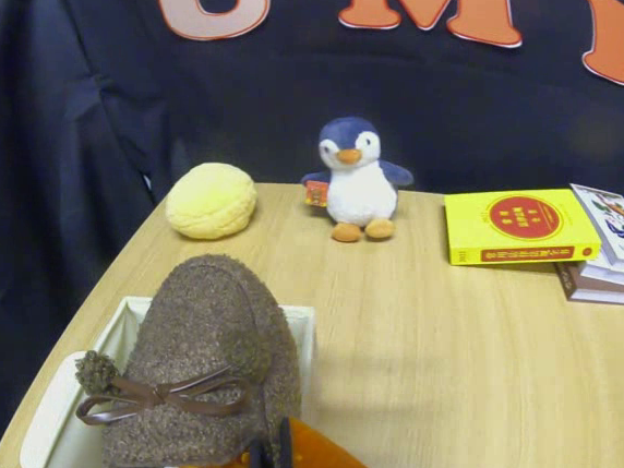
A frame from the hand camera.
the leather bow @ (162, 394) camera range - 4.4 inches
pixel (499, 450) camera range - 11.8 inches
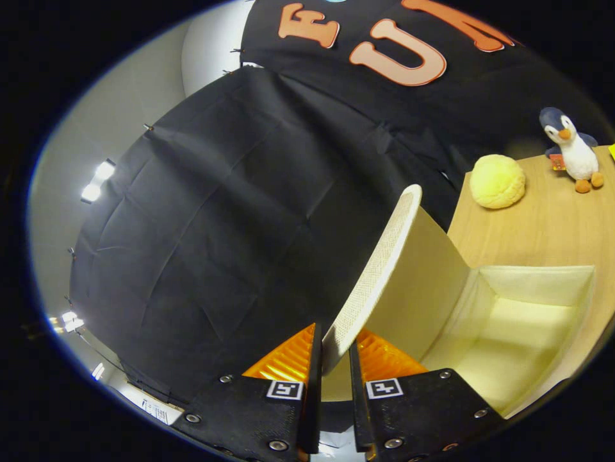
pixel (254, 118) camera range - 31.4 inches
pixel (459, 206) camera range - 21.8 inches
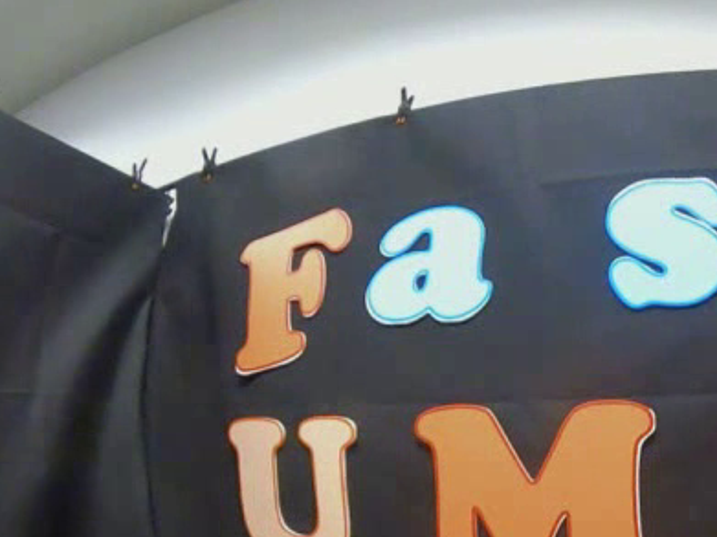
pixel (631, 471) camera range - 29.0 inches
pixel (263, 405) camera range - 46.5 inches
